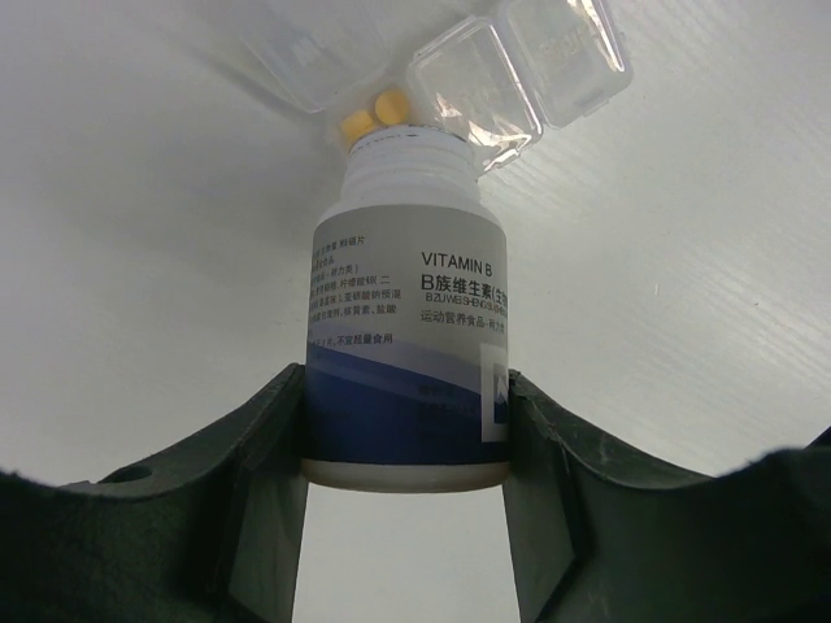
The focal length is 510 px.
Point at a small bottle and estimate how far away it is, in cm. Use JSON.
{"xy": [408, 351], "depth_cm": 10.5}
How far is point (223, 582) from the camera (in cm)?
7.4
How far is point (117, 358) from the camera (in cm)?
20.2
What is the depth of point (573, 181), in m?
0.18
